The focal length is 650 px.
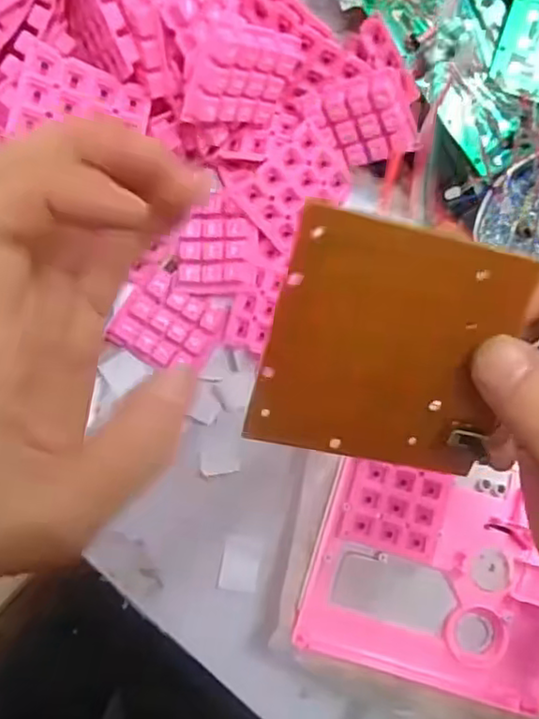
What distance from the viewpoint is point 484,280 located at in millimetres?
172

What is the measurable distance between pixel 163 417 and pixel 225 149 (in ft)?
0.738

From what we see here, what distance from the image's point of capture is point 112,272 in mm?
234

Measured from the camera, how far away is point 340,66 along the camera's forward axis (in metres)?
0.355

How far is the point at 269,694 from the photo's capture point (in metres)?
0.358

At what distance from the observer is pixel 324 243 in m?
0.166

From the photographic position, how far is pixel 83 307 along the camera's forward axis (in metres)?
0.229

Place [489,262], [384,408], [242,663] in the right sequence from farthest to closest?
1. [242,663]
2. [384,408]
3. [489,262]

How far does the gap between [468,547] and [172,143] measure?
0.878ft

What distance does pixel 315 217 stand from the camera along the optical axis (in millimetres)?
163

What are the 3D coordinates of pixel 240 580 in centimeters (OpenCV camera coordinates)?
(-1.6, 12.6, 36.9)

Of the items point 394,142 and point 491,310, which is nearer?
point 491,310

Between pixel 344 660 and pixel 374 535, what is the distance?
0.064 m

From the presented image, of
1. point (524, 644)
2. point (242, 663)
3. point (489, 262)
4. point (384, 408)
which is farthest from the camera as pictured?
point (242, 663)

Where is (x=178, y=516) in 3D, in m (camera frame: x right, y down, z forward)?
(-0.051, 0.089, 0.374)

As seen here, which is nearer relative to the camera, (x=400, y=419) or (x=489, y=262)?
(x=489, y=262)

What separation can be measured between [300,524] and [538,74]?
294 mm

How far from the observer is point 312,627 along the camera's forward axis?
32.6cm

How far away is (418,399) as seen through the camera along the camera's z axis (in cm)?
19.0

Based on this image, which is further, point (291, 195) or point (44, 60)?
point (291, 195)

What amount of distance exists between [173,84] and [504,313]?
23.6cm

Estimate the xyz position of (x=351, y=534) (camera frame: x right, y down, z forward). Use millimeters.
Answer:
(43, 91, 333)
